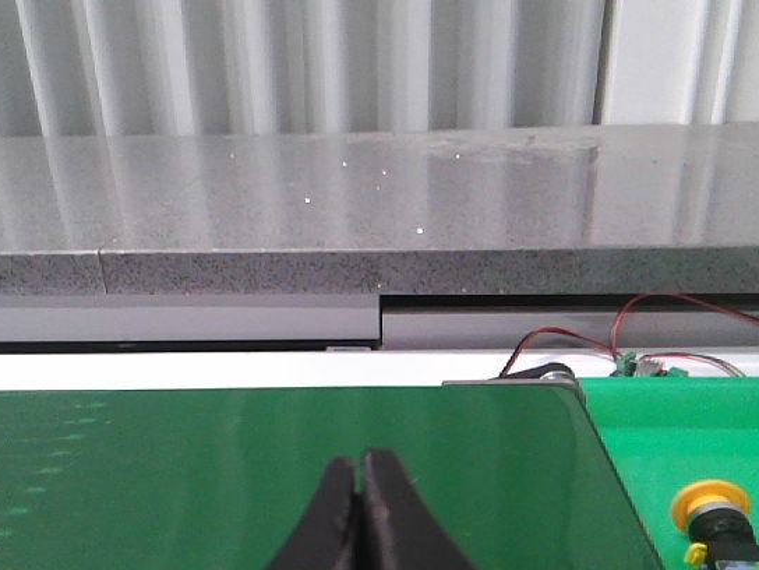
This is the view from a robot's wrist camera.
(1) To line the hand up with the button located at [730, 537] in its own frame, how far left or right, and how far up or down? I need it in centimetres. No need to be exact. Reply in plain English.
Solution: Aligning the claw with the button located at [730, 537] in the gripper frame takes 18 centimetres right and 15 centimetres down.
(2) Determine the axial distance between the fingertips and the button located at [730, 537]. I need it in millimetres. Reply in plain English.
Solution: In the pointing direction, the distance still to close between the jaws and the button located at [730, 537] is 182 millimetres.
